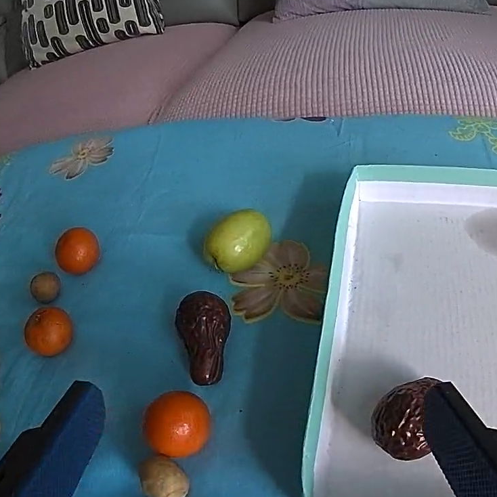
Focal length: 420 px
(1) Suppose a sound pulse were emitted from the camera. Which would it hit sooner, the small brown round fruit at <165, 482> or the green fruit at <240, 238>?
Solution: The small brown round fruit.
(2) Of the statements the green fruit at <240, 238> is nearer or the small brown round fruit at <165, 482> is nearer, regarding closeness to the lens, which one holds?
Solution: The small brown round fruit is nearer.
(3) Which side of the image centre is crowded by the small brown round fruit at <165, 482>, right or left?
Solution: Left.
(4) Turn the picture a full 360 degrees. Is the green fruit at <240, 238> now to the left or right of the small brown round fruit at <165, 482>?
Solution: Right.
